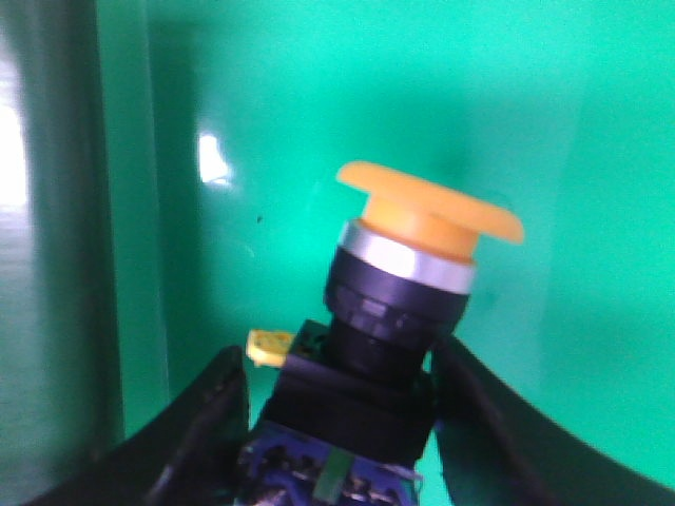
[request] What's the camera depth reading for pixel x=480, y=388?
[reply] 9.1 centimeters.
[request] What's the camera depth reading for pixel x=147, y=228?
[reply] 15.4 centimeters.
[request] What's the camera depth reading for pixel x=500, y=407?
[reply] 8.4 centimeters.
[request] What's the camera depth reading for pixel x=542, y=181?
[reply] 16.6 centimeters.
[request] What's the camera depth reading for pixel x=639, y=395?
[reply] 18.2 centimeters.
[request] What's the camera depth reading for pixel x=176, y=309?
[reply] 16.2 centimeters.
